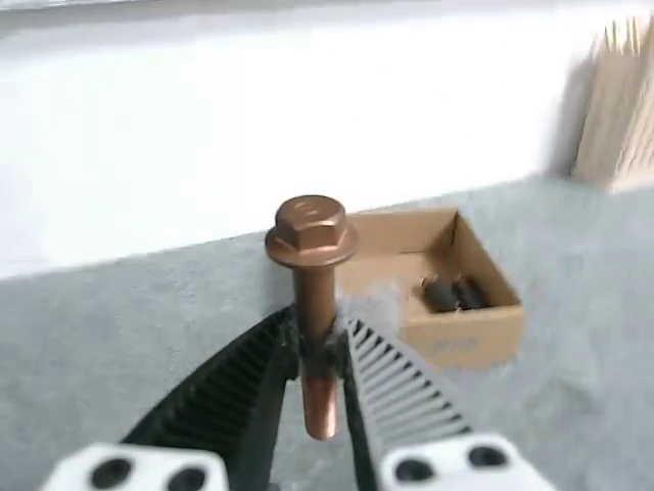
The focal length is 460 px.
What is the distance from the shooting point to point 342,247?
0.10m

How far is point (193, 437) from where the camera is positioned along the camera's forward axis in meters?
0.08

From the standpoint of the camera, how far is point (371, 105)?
0.48m

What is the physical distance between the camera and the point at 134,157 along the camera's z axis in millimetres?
427

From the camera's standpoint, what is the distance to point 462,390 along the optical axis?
1.076ft

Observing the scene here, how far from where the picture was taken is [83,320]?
0.40 meters

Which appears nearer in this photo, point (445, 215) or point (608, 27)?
point (445, 215)

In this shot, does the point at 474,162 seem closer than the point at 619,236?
No

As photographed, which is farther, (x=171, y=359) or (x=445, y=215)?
(x=445, y=215)

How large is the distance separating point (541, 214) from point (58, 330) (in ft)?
1.65

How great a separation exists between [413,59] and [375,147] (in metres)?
0.10

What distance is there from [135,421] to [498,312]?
0.26 m

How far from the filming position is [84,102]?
39.1cm

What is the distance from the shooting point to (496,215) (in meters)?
0.53

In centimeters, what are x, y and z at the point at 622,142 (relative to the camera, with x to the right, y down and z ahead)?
(34.2, -11.7, 53.4)

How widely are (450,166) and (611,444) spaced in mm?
346

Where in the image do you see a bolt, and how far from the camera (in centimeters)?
(310,232), 9.7 centimeters

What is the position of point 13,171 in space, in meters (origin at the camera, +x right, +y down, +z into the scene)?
(-0.270, -0.063, 0.399)
